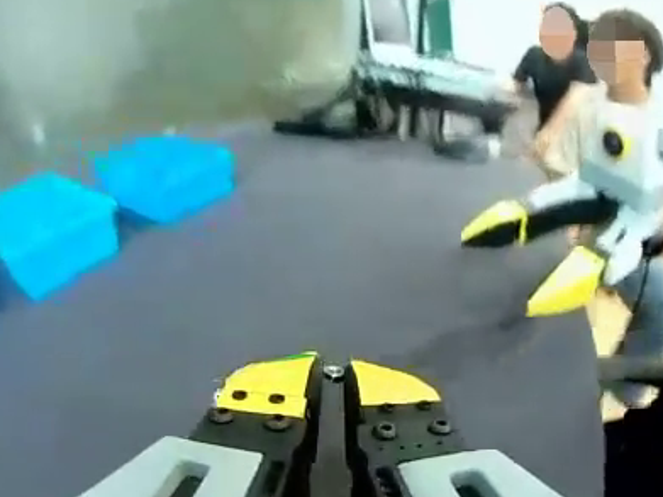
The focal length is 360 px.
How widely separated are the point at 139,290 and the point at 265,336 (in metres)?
0.135

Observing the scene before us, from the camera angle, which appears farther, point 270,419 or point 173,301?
point 173,301

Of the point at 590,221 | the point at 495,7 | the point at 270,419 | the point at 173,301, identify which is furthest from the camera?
the point at 495,7

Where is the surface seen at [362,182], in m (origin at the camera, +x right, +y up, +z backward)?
(0.048, 0.103, -0.552)

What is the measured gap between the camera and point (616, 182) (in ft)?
0.659

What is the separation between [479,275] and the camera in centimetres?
32.4

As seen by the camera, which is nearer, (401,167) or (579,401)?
(579,401)

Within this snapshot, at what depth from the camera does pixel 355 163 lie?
622 millimetres

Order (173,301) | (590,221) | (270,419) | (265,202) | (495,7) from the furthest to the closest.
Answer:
(495,7)
(265,202)
(173,301)
(590,221)
(270,419)

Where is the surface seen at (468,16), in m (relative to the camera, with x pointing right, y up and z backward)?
(0.817, 1.350, -1.681)

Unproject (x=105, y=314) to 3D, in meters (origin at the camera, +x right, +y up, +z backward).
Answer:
(-0.193, -0.062, -0.263)

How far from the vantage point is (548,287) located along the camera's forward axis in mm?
178

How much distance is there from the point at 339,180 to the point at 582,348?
421mm

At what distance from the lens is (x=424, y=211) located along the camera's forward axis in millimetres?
463

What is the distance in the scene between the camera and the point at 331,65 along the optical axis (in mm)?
1051

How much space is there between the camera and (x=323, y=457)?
16.9 centimetres

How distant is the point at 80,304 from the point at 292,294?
19.9cm

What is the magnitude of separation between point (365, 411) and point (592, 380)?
0.708ft

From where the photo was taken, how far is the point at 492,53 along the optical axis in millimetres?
1725

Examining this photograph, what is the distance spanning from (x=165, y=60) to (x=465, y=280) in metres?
0.632

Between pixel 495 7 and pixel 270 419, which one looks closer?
pixel 270 419

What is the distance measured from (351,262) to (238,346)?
147 mm

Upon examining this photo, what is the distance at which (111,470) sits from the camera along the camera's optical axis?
14.4 cm
